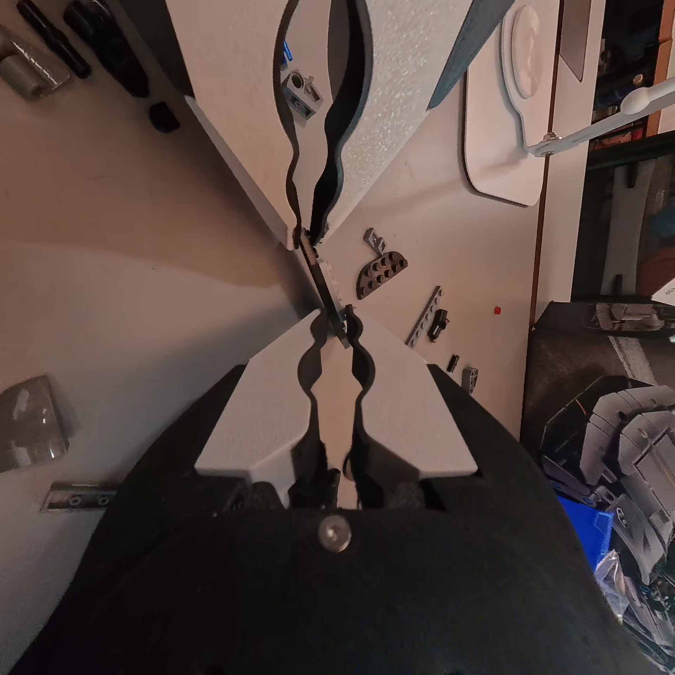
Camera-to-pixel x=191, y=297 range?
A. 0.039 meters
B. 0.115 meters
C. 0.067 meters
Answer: B
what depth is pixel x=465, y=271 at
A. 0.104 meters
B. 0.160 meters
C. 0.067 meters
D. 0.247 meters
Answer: D
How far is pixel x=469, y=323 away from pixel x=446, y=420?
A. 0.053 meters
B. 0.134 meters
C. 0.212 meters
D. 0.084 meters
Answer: C
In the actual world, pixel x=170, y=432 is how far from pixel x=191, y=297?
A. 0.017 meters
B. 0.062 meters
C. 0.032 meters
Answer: B
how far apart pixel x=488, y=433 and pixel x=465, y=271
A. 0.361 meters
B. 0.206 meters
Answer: B
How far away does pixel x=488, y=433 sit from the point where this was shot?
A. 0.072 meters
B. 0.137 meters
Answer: A
